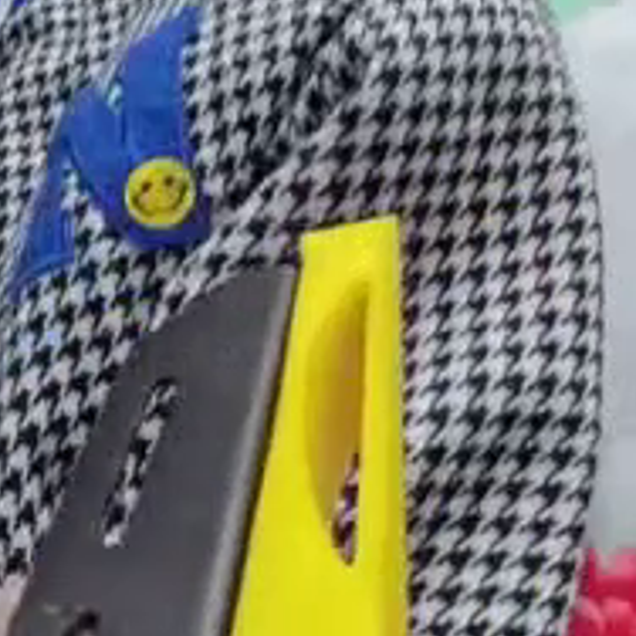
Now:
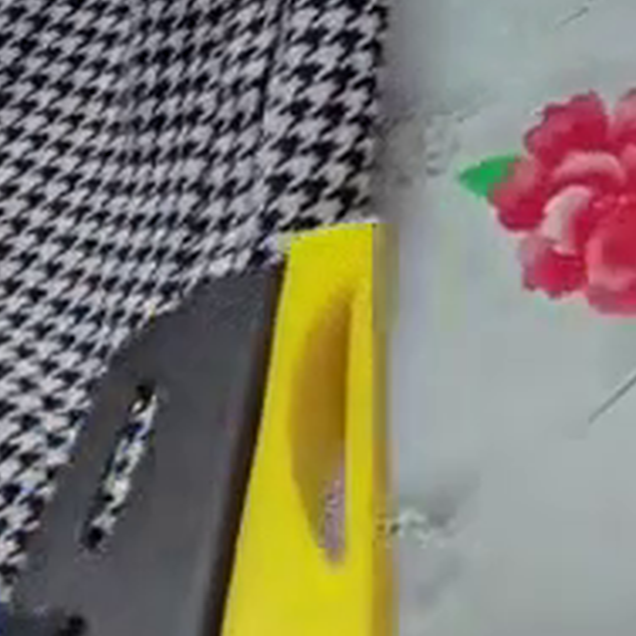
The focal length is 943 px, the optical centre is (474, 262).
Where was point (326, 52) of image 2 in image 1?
hidden
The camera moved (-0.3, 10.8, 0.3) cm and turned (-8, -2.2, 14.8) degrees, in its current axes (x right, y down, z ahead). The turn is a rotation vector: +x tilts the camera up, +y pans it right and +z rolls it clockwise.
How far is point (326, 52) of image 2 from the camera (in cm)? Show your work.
Same point in image 1: hidden, so can't triangulate
Depth ~ 28.7 cm
